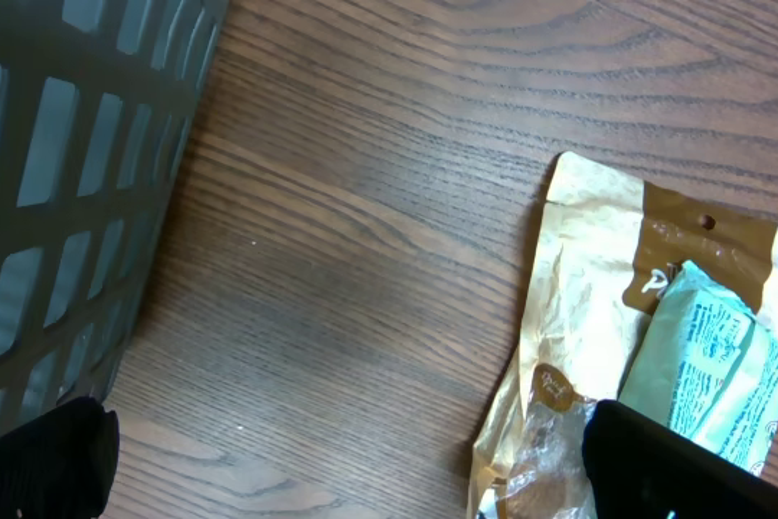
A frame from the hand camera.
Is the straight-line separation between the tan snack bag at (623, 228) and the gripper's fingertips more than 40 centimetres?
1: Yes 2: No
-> 2
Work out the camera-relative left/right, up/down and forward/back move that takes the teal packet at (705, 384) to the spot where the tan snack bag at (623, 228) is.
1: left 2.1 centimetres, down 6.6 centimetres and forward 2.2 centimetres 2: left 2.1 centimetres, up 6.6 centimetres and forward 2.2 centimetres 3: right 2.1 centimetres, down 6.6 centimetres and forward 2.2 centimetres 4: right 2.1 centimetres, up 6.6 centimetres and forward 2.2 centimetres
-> 2
